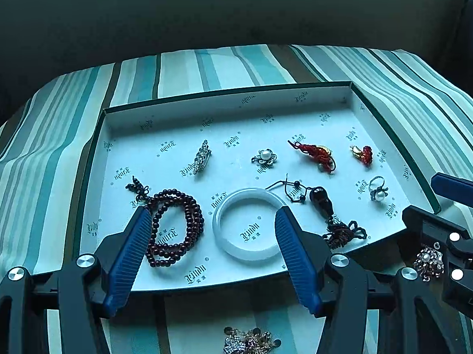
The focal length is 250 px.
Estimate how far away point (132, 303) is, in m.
0.17
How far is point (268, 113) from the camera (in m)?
0.31
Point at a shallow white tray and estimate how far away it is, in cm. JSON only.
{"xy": [151, 141], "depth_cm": 28.7}
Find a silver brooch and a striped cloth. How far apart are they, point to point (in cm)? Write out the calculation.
Silver brooch: at (203, 153), depth: about 25.8 cm
Striped cloth: at (4, 209), depth: about 22.4 cm
Difference across the image: about 25.8 cm
Depth difference = 25.8 - 22.4 = 3.4 cm
Distance = sqrt(difference across the image^2 + depth difference^2) = sqrt(25.8^2 + 3.4^2) = 26.0 cm
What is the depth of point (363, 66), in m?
0.43
